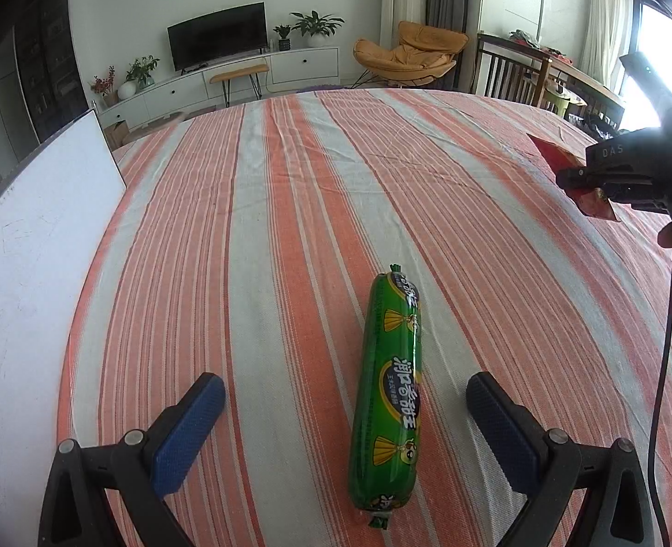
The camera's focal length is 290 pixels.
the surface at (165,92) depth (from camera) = 72.3 inches
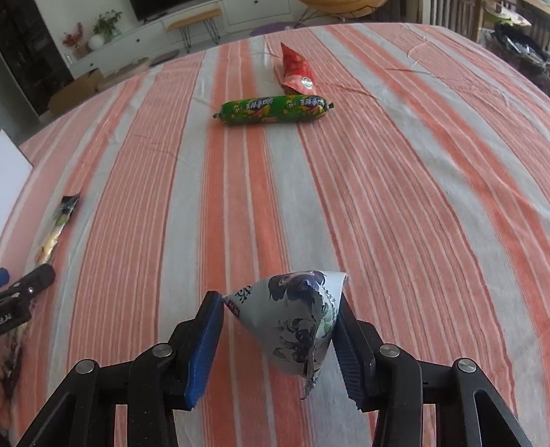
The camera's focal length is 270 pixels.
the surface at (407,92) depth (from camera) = 9.3 inches
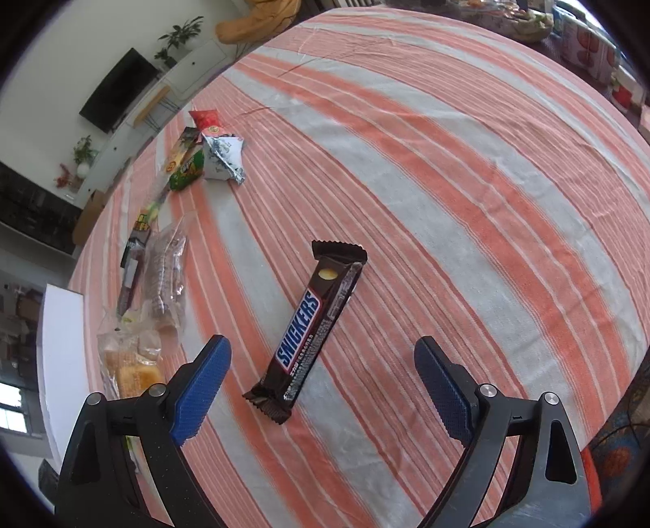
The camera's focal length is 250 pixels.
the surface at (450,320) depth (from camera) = 4.2 inches
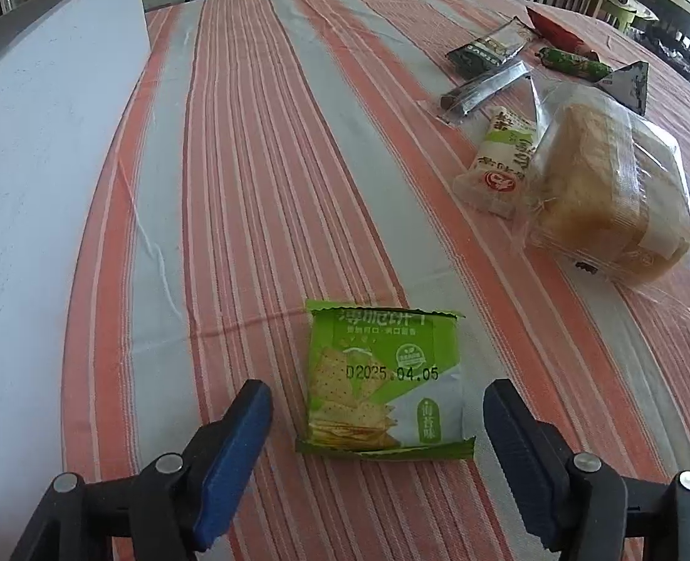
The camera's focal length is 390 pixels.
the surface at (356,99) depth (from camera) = 9.0 inches
